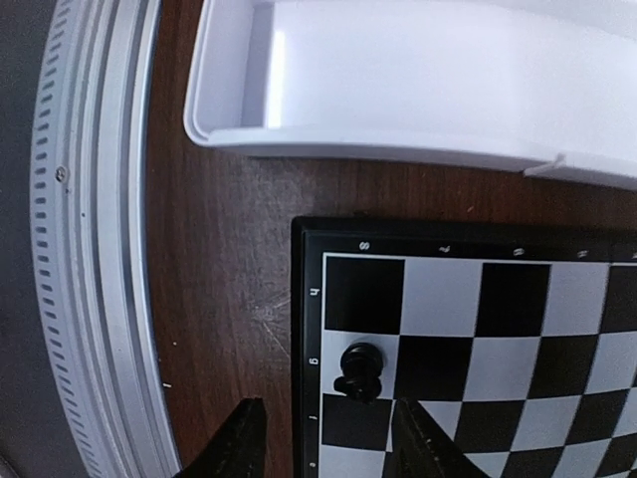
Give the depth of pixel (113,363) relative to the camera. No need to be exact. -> It's roughly 19 centimeters from the lens.
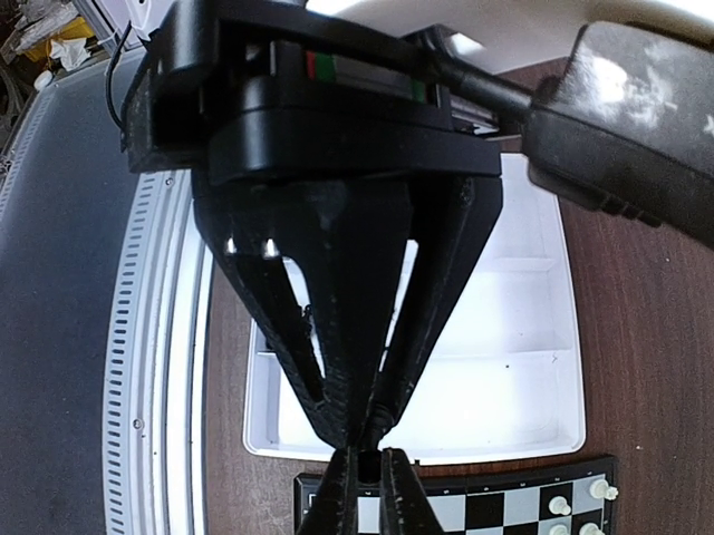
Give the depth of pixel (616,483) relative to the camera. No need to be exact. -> It's roughly 25 centimeters from the lens.
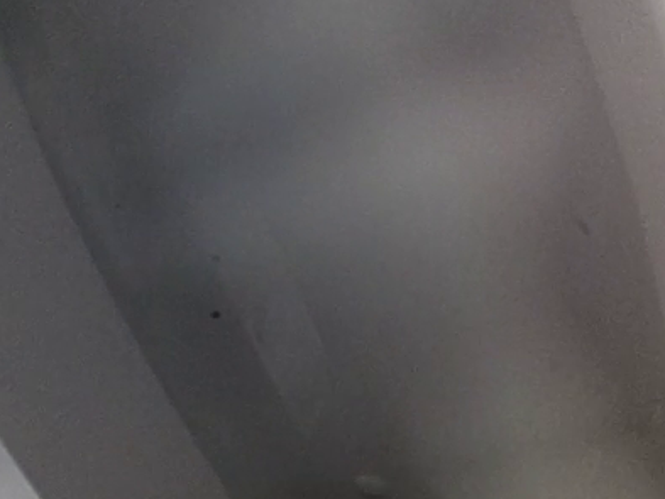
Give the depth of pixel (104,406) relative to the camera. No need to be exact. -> It's roughly 8 centimeters from the lens.
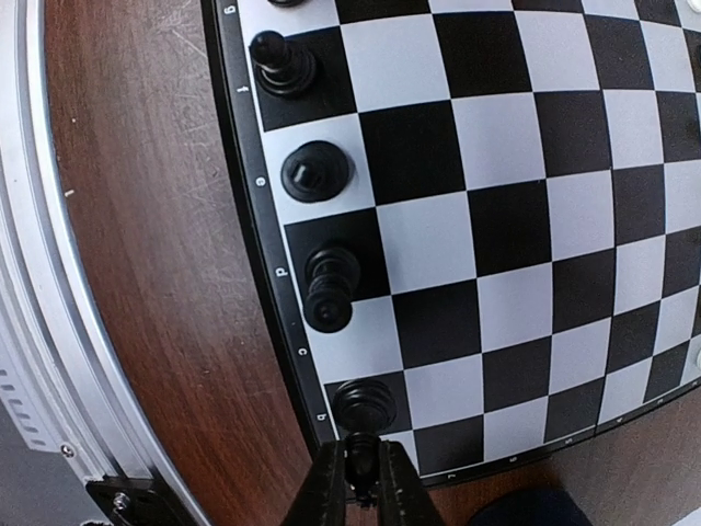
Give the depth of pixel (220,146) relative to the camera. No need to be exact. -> It's roughly 13 centimeters from the lens.
